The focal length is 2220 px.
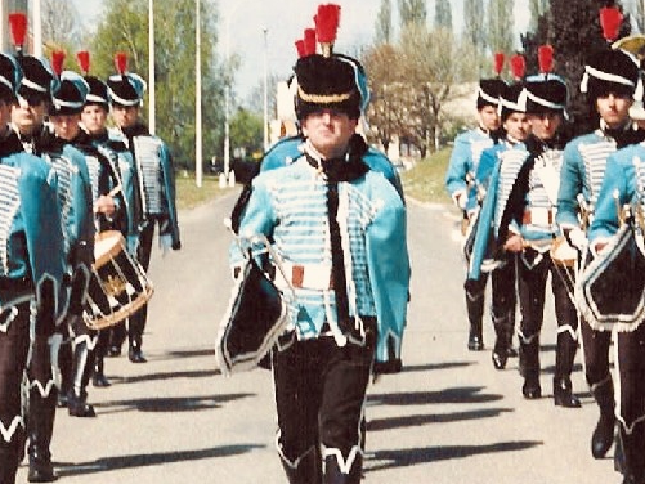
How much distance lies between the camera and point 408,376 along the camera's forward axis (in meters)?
15.8

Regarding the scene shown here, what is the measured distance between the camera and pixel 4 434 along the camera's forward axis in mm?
9104

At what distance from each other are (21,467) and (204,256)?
2257cm

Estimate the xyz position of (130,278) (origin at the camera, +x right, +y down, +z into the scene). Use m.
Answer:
(-1.11, 0.21, 12.75)

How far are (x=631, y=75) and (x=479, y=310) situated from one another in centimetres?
712

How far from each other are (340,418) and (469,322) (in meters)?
11.1

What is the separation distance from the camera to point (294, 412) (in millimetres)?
8429

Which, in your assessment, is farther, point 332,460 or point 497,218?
point 497,218

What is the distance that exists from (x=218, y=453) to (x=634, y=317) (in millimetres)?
3157

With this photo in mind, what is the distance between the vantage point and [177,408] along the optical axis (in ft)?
45.8

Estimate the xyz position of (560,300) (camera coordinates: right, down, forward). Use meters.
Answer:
(1.44, 0.36, 13.46)

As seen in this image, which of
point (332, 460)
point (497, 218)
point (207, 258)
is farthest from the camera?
point (207, 258)

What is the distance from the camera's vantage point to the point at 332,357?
8.31m

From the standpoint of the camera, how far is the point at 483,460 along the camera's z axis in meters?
11.4

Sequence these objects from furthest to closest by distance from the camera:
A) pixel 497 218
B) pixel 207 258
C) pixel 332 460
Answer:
pixel 207 258 → pixel 497 218 → pixel 332 460

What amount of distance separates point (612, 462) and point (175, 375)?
546cm

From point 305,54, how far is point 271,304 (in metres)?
1.30

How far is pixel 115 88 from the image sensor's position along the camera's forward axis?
1552 centimetres

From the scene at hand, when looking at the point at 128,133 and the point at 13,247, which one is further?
the point at 128,133

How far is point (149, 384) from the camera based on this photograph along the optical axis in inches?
608

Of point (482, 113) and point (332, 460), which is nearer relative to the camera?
point (332, 460)

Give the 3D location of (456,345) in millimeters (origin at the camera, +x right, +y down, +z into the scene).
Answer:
(1094, 847, 18120)

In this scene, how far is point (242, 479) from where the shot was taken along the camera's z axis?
1078cm
